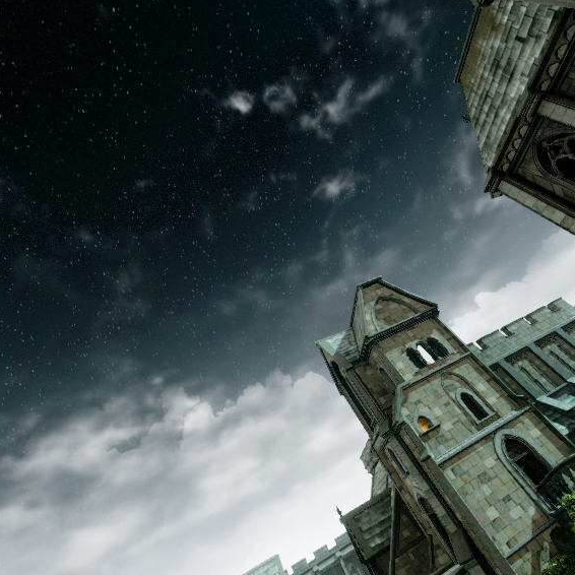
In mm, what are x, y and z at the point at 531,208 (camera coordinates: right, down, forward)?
(11004, -3473, 14618)

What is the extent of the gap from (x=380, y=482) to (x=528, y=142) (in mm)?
32680

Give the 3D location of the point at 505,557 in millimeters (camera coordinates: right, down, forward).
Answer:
(10343, 12782, 14735)

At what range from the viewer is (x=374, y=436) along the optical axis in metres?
23.6

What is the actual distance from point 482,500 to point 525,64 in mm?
20490

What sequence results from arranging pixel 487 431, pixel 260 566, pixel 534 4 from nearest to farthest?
pixel 534 4
pixel 487 431
pixel 260 566

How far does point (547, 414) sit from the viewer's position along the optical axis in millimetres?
21501

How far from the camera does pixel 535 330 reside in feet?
86.6

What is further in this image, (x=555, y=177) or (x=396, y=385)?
(x=396, y=385)

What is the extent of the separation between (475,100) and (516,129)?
414 centimetres

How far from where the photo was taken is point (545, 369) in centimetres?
2424

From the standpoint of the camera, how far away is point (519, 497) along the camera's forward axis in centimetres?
1645

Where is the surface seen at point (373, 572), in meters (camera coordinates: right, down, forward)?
(6.78, 22.31, 24.39)

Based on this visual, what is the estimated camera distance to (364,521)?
25518mm

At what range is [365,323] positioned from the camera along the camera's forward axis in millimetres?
23897

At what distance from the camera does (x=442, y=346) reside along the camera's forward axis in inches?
911

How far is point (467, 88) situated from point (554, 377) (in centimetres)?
2098

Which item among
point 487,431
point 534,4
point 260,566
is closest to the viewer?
point 534,4

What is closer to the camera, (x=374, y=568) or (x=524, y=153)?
(x=524, y=153)

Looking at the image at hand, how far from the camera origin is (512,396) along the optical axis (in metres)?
20.2

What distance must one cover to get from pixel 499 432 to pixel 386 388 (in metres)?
7.21

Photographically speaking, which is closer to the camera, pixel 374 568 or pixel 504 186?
pixel 504 186

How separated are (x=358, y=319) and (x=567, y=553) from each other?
56.6 ft
